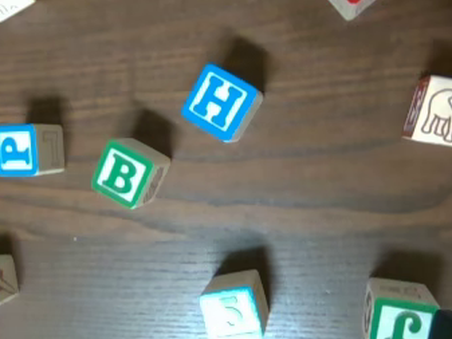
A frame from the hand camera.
The blue-edged cube at (226, 101): how wide?
3.3 cm
Estimate the distance from the camera to the blue-edged cube at (226, 101).
21.9 cm
